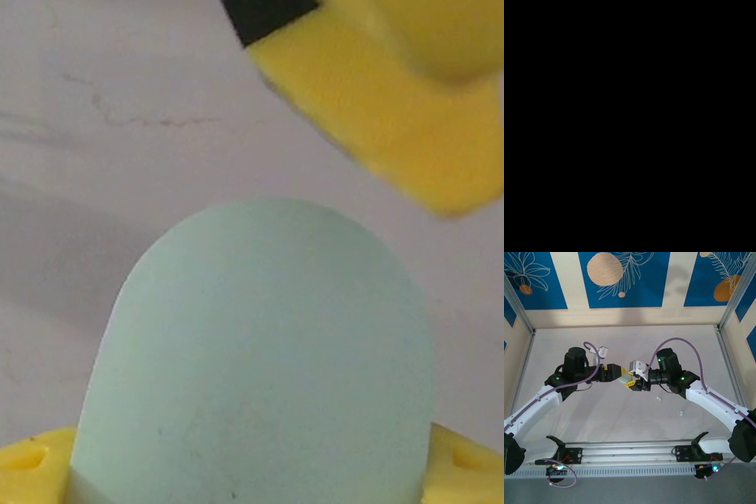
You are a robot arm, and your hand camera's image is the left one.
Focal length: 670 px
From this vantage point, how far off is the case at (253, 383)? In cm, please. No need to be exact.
~7 cm
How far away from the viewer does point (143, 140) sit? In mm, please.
~474 mm
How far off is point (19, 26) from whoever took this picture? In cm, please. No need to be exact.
~53 cm
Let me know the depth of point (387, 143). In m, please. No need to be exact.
~0.14 m
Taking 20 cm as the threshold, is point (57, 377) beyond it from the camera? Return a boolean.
true
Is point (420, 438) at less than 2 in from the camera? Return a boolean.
false
